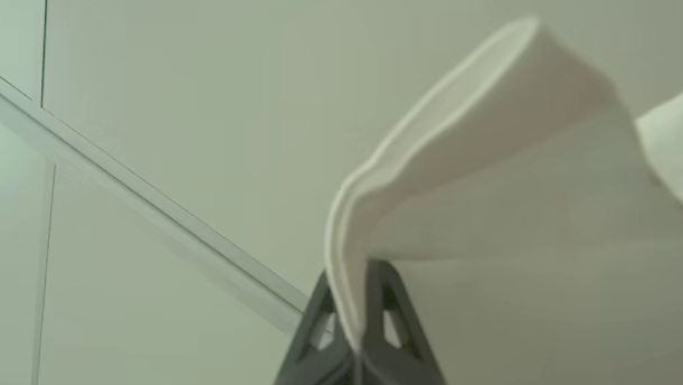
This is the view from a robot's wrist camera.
the point at column 646, row 3 range from camera = 329 mm.
real distance the point at column 169, row 102 to the point at column 164, row 99 = 5 mm.
shallower of the point at column 629, row 18 and the point at column 164, row 99 = The point at column 629, row 18.
the point at column 169, row 102 z distance from camera = 509 mm.
the point at column 243, row 17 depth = 460 mm.
the point at column 185, row 102 depth from viewpoint = 502 mm.
true distance the point at column 646, row 3 to the point at column 243, row 17 = 291 mm.
spatial distance the point at column 199, row 83 to the point at column 185, row 102 = 24 mm.
